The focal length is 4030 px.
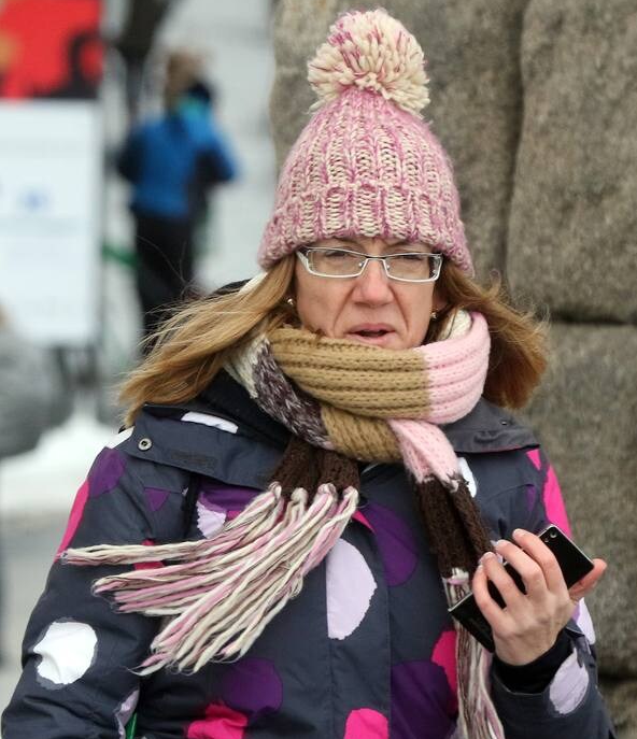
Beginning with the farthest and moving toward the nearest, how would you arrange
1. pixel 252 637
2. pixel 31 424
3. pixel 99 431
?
pixel 99 431, pixel 31 424, pixel 252 637

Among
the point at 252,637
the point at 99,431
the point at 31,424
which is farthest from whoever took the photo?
the point at 99,431

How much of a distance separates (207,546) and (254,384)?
0.25 m

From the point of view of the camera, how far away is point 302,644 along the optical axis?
189 inches

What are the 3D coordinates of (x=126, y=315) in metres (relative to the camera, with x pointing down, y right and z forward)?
(-0.31, -1.11, 23.40)

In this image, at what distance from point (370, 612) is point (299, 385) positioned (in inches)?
14.5

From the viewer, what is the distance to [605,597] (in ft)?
22.6

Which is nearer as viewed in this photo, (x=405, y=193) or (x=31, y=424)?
(x=405, y=193)

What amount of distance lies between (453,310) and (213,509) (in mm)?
562

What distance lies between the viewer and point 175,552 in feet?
15.9

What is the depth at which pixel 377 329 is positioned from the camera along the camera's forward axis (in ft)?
16.9

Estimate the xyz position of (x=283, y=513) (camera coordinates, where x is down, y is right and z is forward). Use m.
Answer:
(0.17, -0.04, 4.84)

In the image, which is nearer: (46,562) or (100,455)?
(100,455)

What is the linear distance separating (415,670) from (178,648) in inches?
12.1

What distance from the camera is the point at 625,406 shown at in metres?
6.79

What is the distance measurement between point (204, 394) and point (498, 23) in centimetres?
223

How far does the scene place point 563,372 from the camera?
694cm

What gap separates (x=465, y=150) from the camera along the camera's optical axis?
7301 millimetres

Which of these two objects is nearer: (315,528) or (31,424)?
(315,528)

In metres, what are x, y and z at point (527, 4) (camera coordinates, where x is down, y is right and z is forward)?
(-0.64, 0.37, 7.12)

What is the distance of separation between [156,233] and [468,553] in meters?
16.8

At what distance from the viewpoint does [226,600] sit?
478 centimetres

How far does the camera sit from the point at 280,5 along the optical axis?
772 centimetres
